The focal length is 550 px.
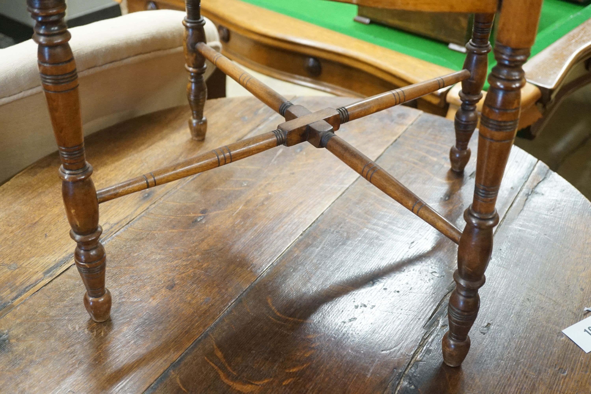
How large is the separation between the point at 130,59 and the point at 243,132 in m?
0.26

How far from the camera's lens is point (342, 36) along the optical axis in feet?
5.56

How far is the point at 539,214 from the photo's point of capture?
36.8 inches

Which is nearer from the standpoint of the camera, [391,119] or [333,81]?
[391,119]

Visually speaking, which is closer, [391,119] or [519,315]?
[519,315]

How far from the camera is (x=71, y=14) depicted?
2.61 metres

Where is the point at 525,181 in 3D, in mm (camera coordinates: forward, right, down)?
(1009, 421, -28)

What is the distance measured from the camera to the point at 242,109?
123 centimetres

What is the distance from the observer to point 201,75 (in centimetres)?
106

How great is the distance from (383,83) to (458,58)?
24cm

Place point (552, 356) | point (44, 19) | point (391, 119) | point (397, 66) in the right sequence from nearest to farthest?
point (44, 19) < point (552, 356) < point (391, 119) < point (397, 66)

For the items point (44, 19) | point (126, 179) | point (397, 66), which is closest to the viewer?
point (44, 19)

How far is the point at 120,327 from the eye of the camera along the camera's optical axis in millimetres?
731

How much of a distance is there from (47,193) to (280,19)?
3.59 feet

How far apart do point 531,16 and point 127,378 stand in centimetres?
59

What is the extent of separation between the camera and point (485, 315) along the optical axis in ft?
2.48

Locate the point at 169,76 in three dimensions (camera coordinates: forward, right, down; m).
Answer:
(1.20, -0.27, -0.26)

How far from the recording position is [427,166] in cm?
105

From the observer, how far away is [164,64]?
115 cm

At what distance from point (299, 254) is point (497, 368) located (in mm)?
324

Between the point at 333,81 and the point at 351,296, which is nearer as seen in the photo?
the point at 351,296

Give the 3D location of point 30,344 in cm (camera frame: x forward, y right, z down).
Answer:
(70, -34, 19)

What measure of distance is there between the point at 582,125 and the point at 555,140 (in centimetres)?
16
